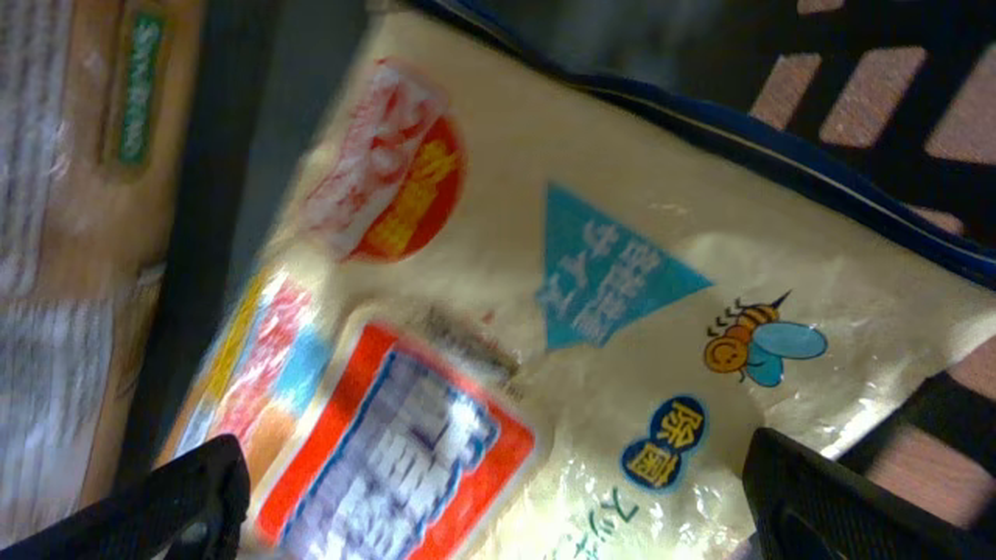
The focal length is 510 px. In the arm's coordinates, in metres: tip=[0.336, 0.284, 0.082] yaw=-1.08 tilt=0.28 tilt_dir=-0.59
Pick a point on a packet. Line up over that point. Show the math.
Packet: pixel (596, 301)
Going straight down, the gripper lands at: (490, 448)
Offset right in the picture ≈ 0.020 m
Offset up in the picture ≈ 0.029 m
Picture right, in the arm's axes = (cos(yaw), sin(yaw)) = (cos(-1.08), sin(-1.08)) = (0.471, -0.882)
Picture up, in the arm's axes = (-sin(yaw), cos(yaw)) = (0.882, 0.471)
Move = offset right · picture right + offset up · picture up = 0.020 · (0.471, -0.882) + 0.029 · (0.882, 0.471) = (0.035, -0.004) m
Target = tip + move = (0.336, 0.284) + (0.035, -0.004) = (0.371, 0.280) m
Length of the move = √(0.035² + (-0.004)²) = 0.035 m
Lined up already (within 0.02 m)? 0.035 ≥ 0.02, so no
